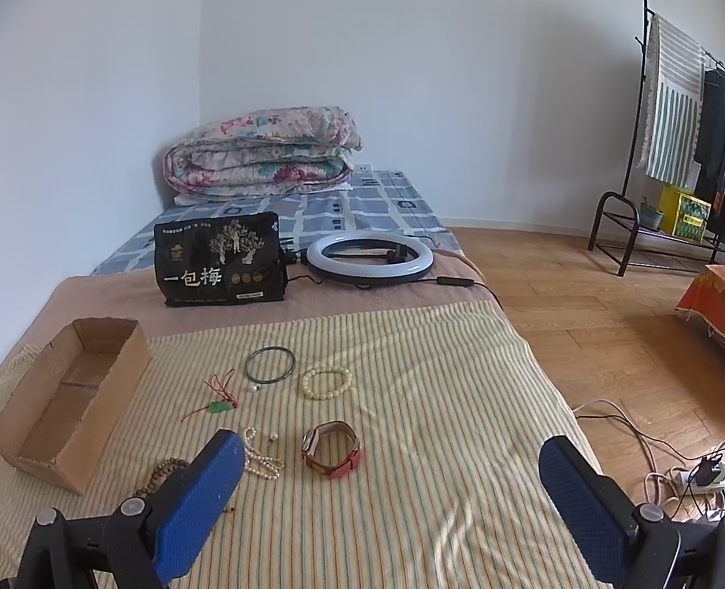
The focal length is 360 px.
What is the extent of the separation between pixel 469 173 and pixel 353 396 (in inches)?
65.36

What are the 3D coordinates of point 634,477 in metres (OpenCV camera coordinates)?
(0.637, 0.415, 0.571)

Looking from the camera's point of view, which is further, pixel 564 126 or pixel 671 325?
pixel 564 126

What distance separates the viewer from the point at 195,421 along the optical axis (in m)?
0.37

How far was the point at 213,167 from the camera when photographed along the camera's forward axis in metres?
1.20

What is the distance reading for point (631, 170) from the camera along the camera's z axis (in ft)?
4.74

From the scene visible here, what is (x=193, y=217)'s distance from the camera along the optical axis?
1.11 metres

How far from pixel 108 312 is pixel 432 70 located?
166.8 cm

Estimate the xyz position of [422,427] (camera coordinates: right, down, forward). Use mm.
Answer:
(65, 147, 371)

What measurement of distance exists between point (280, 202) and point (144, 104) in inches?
26.82

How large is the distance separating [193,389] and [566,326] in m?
1.17

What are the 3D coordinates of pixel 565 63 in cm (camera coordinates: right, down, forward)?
(106.6, -131.4, 141.5)

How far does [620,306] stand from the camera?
1.23 metres

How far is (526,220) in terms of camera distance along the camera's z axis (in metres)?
1.91

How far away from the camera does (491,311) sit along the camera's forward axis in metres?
0.57

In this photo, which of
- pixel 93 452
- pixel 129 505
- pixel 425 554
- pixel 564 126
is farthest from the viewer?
pixel 564 126

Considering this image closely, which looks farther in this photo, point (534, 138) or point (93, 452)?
point (534, 138)

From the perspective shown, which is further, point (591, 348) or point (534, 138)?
point (534, 138)

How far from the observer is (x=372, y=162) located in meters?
1.71

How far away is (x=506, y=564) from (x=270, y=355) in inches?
15.12

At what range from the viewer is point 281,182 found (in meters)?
1.26

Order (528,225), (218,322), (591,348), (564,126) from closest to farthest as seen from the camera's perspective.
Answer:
(218,322)
(591,348)
(564,126)
(528,225)

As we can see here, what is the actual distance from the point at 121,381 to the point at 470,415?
443 mm
